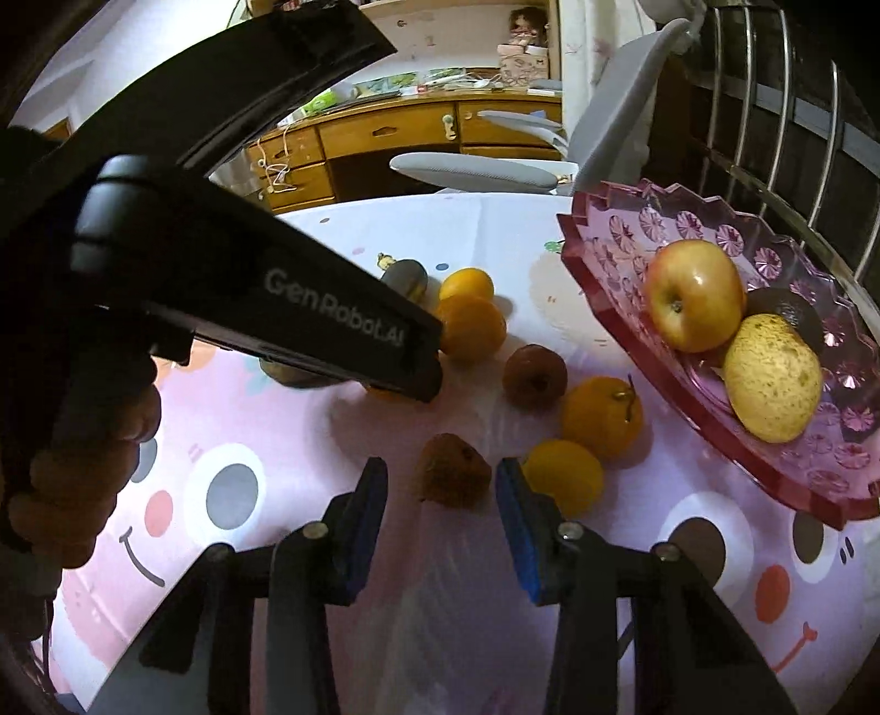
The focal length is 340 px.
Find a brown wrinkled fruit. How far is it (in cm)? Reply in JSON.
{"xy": [453, 476], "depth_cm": 13.2}
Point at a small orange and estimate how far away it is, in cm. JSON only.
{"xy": [560, 476], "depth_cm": 12.0}
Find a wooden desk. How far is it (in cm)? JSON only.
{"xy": [396, 137], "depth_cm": 90.4}
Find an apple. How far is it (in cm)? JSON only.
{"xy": [693, 293], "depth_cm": 13.5}
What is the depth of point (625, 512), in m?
0.131
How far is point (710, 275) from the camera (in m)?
0.127
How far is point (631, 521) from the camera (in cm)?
12.7
